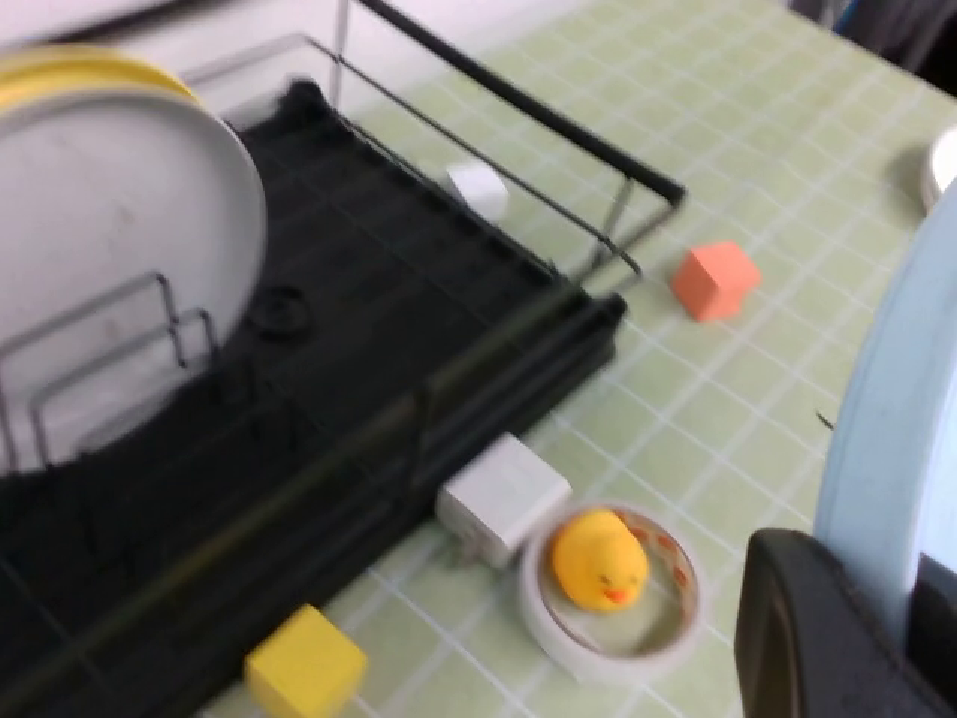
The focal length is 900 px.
Prompt: Moving straight at a fixed speed, which of the yellow cube @ 307,666 or the orange cube @ 715,278 would take the camera more seconds to touch?
a: the orange cube
b: the yellow cube
Response: a

Prompt: If someone accidentally deleted half the image and the yellow cube @ 307,666 survived, which half went, left or right?
a: right
b: left
Response: a

Prompt: Assuming x increases rightward, does the yellow cube @ 307,666 have a larger x-coordinate than the image's centre pixel?
a: no
b: yes
Response: a

Prompt: Does a band rising from the image's bottom edge touch the orange cube @ 715,278 before it touches the rubber duck?
a: yes
b: no
Response: b

